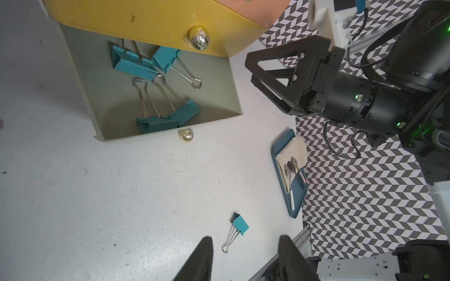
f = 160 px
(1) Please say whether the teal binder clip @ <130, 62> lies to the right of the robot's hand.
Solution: no
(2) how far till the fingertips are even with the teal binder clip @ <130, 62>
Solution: 19.4 centimeters
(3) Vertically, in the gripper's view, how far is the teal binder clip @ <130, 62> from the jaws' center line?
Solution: up: 9.2 centimeters
